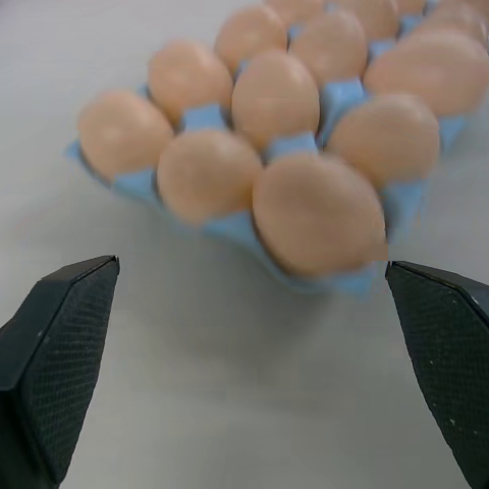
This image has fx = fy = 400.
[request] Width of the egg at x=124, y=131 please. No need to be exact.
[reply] 0.04 m
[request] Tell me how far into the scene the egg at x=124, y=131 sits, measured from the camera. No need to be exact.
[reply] 0.16 m
